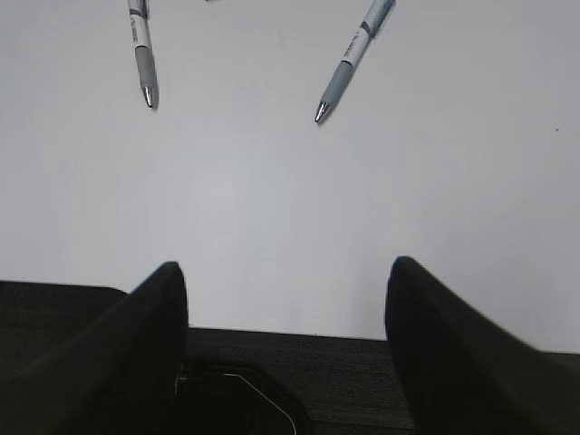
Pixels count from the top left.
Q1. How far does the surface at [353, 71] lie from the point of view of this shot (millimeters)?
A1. 356 mm from the camera.

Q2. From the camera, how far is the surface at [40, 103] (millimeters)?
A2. Around 369 mm.

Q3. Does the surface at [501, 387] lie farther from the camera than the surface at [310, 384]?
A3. Nope.

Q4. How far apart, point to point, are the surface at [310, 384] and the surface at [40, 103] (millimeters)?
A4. Approximately 817 mm.

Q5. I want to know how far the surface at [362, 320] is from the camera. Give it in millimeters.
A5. Looks like 304 mm.

